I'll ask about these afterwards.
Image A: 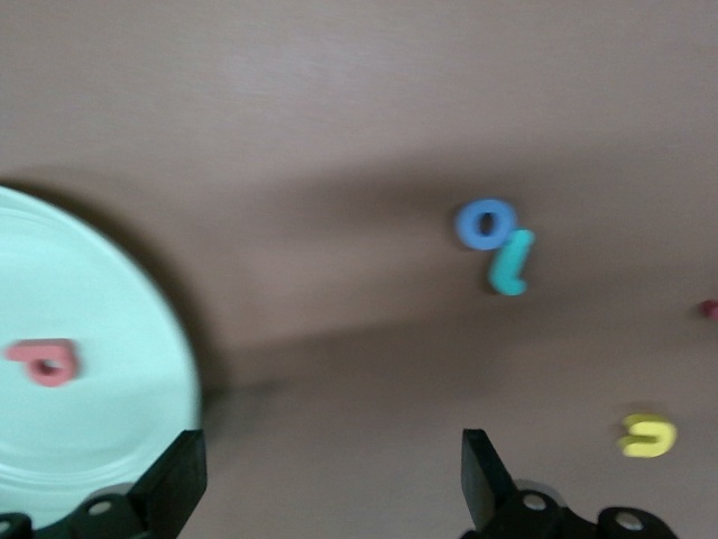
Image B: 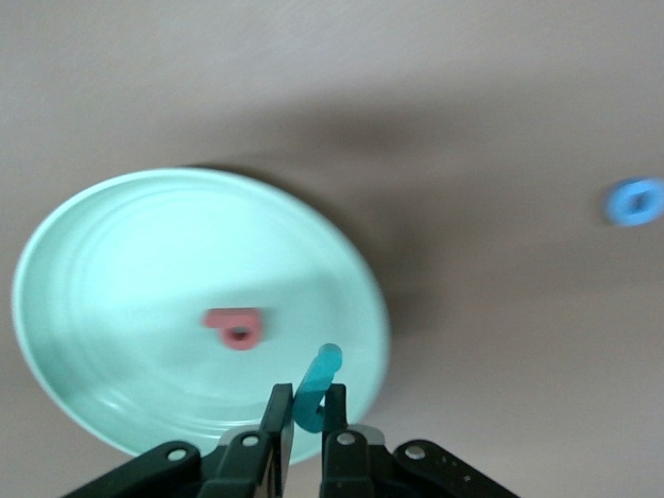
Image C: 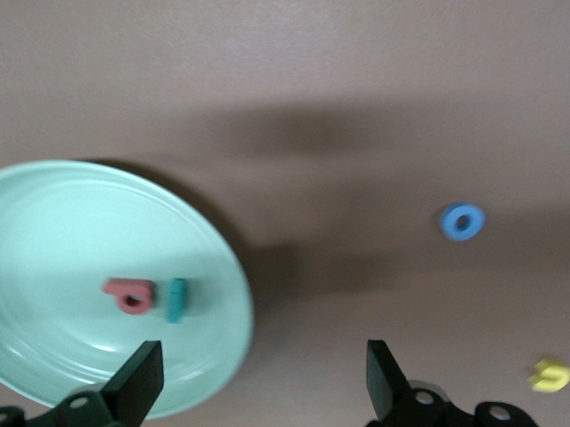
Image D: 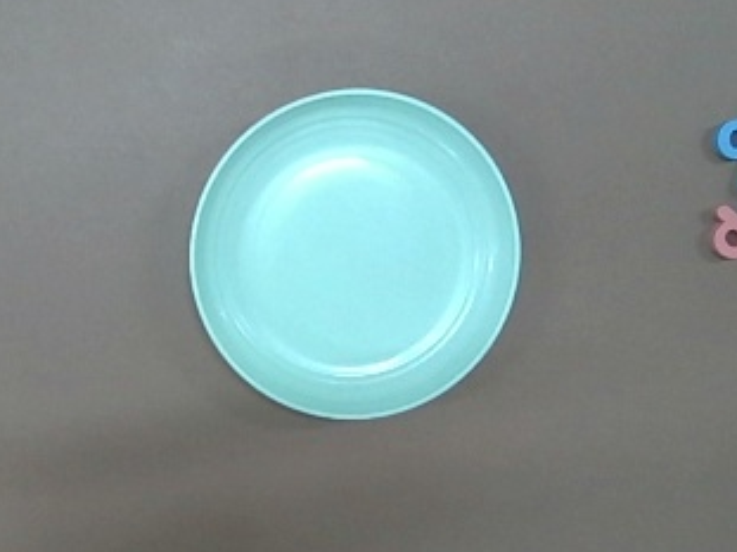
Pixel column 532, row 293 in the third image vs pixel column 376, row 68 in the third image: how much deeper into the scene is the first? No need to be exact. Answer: Depth difference is 0.06 m.
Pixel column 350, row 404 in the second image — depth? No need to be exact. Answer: That's 0.24 m.
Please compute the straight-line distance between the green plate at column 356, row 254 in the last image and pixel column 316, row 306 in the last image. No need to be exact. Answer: I get 0.04 m.
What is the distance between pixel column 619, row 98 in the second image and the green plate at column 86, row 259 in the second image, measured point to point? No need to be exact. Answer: It comes to 0.28 m.
